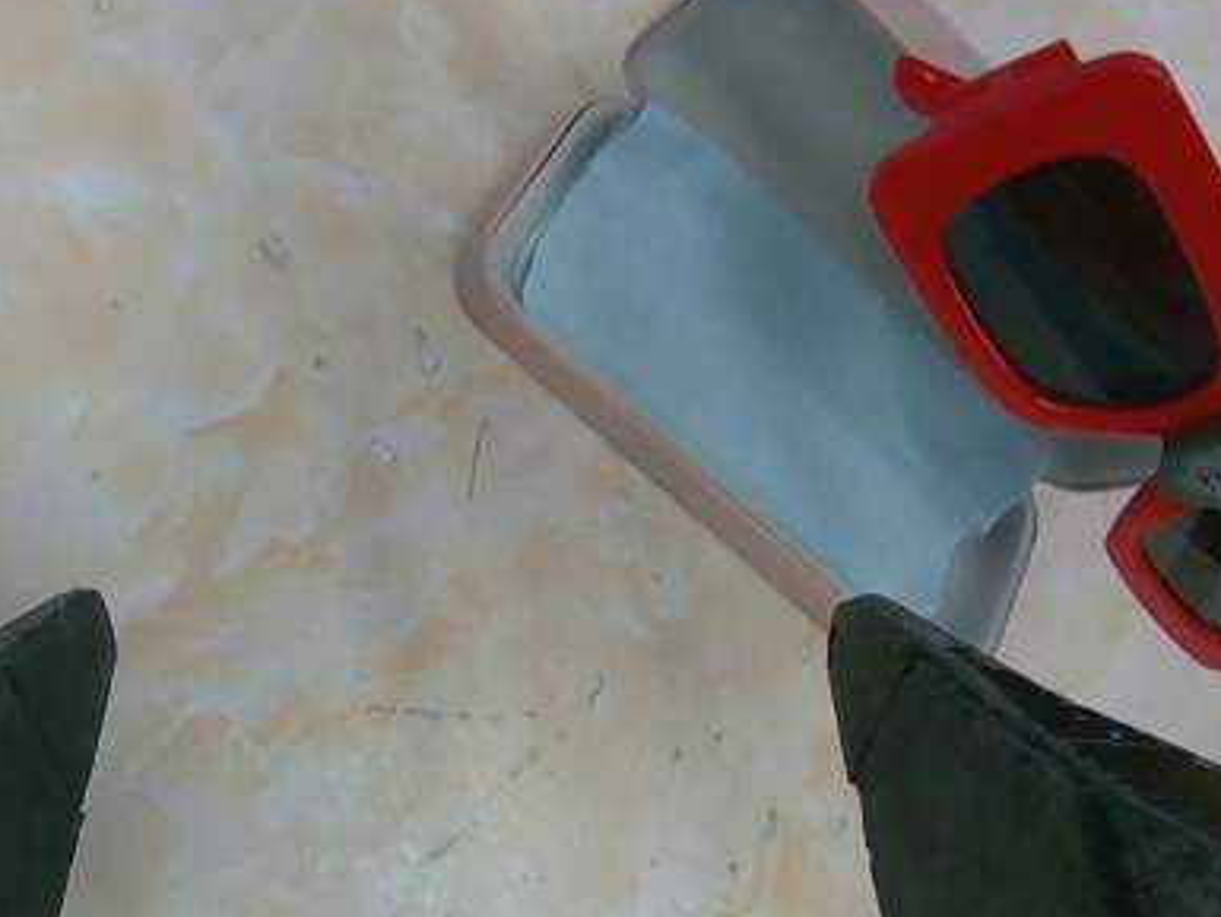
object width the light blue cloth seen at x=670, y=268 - 62 millimeters
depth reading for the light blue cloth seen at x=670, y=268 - 302 millimeters
